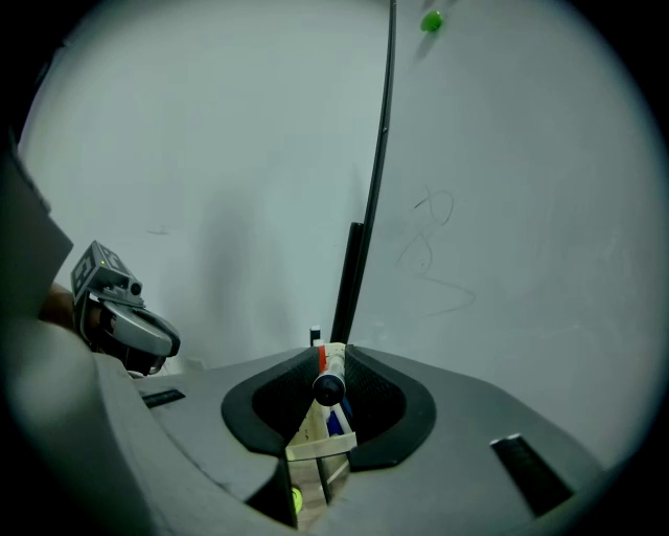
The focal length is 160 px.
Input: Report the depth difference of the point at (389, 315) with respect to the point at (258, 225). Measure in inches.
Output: approx. -14.8 in
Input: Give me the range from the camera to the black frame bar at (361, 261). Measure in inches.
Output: approx. 7.4 in
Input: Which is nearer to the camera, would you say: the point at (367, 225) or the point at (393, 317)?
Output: the point at (393, 317)
